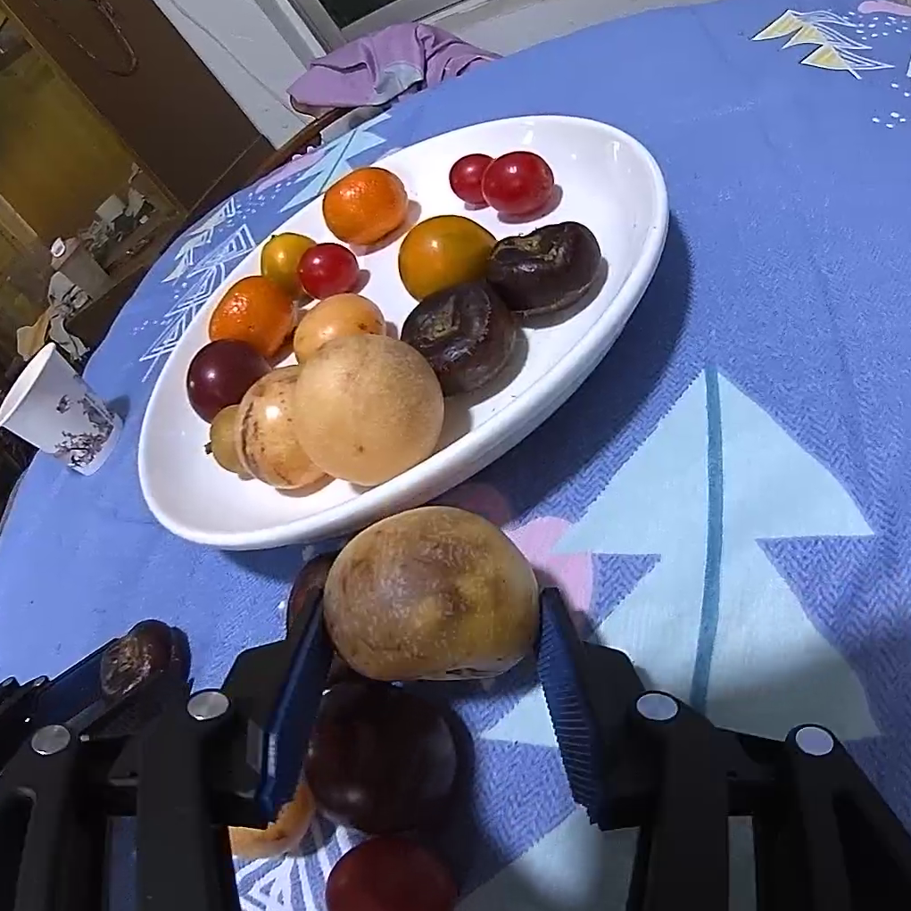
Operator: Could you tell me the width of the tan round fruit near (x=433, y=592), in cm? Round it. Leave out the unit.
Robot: 4
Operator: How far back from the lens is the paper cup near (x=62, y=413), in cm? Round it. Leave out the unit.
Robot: 32
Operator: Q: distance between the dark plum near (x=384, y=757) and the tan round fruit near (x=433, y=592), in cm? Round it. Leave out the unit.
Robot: 5
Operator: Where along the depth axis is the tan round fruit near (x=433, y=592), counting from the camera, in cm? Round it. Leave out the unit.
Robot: 10
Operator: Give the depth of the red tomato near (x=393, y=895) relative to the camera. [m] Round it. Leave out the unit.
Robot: 0.09
